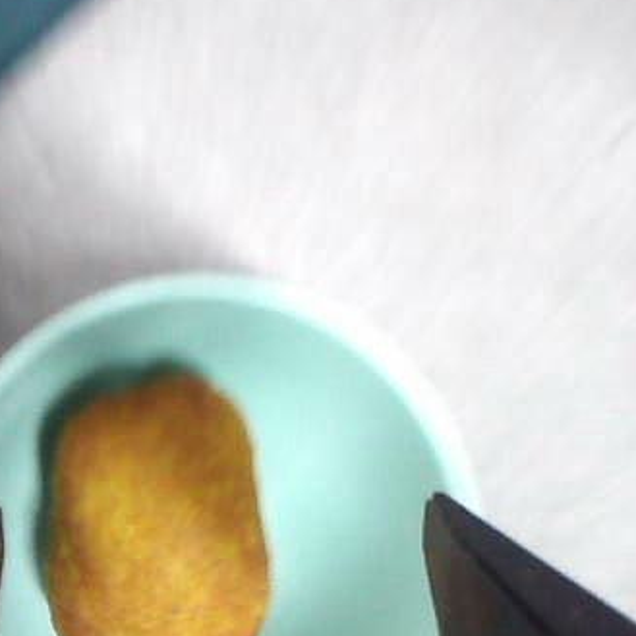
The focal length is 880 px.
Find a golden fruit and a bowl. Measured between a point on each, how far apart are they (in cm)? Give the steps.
Golden fruit: at (157, 522), depth: about 19.5 cm
Bowl: at (358, 348), depth: about 20.9 cm
Offset in the image plane: about 6.1 cm
Depth offset = 20.9 - 19.5 = 1.4 cm
Distance = sqrt(offset in the image plane^2 + depth offset^2) = sqrt(6.1^2 + 1.4^2) = 6.3 cm
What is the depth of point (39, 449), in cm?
22.8
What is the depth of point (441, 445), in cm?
20.8
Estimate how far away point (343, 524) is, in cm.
23.3
